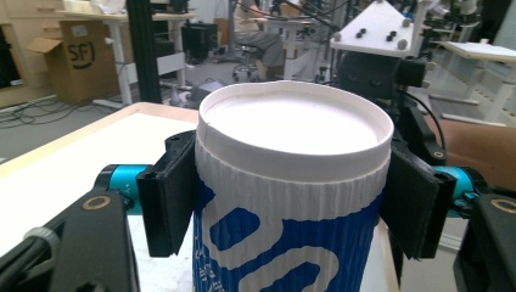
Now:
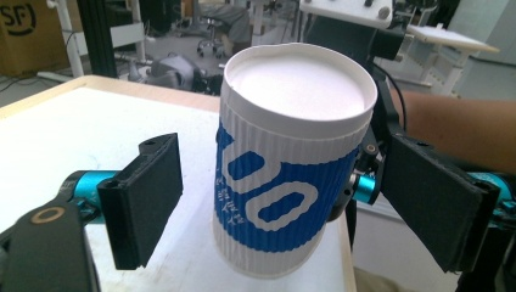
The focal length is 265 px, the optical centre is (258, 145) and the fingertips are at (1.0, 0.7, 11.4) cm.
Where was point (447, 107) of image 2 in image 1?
[495, 138]
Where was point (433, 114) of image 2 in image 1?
[481, 145]
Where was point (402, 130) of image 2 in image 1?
[441, 149]
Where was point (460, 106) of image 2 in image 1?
[510, 136]
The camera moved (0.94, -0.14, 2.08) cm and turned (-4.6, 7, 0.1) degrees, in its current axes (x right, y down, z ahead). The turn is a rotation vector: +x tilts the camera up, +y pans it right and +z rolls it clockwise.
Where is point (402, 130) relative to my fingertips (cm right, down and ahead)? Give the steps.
Match in image 1: (441, 149)
Lens distortion: small
Corrected for the turn = (441, 149) rotated by (4.6, -7, -0.1) degrees = (397, 128)
Parallax in x = 397 − 402 = -5 px, too small to triangulate
Depth ≈ 16.9 cm
Right of the camera = (x − centre x) × depth ÷ focal length = (402 − 258) × 16.9 ÷ 265 = 9.2 cm
Down from the camera = (y − centre y) × depth ÷ focal length = (130 − 145) × 16.9 ÷ 265 = -1.0 cm
Offset = (right, down, depth) − fingertips = (9.2, -1.0, 16.9) − (1.0, 0.7, 11.4) = (8.2, -1.7, 5.5) cm
Between the fingers? no
